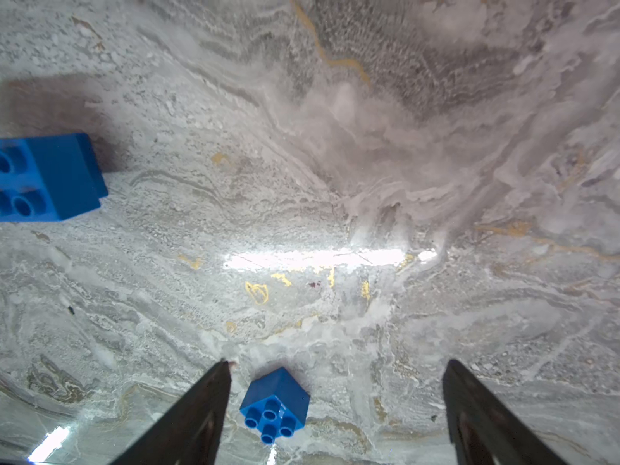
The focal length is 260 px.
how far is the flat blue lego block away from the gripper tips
From the end effector fingertips to the flat blue lego block it is 137 millimetres.
